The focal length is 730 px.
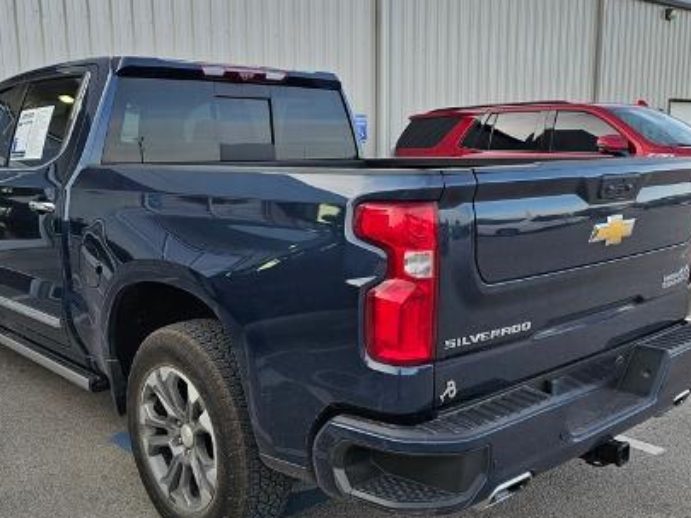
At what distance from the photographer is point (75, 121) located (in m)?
3.31

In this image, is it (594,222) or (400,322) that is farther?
(594,222)

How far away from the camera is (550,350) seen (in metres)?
2.41

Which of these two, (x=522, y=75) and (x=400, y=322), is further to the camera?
(x=522, y=75)

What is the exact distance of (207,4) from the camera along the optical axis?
33.6ft

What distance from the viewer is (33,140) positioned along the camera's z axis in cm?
363

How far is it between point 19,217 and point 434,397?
97.5 inches

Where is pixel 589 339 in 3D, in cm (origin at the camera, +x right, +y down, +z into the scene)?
(83, 28, 257)

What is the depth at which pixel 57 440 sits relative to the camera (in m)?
3.65

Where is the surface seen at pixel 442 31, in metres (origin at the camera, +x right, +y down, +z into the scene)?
(1.74, -4.12, 13.50)

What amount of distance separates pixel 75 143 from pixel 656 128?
275 inches

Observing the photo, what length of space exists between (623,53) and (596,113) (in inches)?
425

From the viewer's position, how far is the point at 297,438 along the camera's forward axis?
7.42 feet

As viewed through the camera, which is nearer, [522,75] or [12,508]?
[12,508]

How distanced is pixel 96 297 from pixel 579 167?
1.97 m

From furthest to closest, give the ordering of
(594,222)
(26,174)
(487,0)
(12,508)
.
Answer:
(487,0) > (26,174) > (12,508) > (594,222)

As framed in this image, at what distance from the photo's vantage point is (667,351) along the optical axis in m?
2.74

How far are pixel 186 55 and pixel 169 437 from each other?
8.32m

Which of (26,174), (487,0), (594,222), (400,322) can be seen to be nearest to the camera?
(400,322)

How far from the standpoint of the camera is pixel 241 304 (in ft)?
7.68

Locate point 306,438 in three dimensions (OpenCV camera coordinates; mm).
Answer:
(-122, 553, 2240)

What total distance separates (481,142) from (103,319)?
669cm

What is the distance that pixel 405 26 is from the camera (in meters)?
12.8
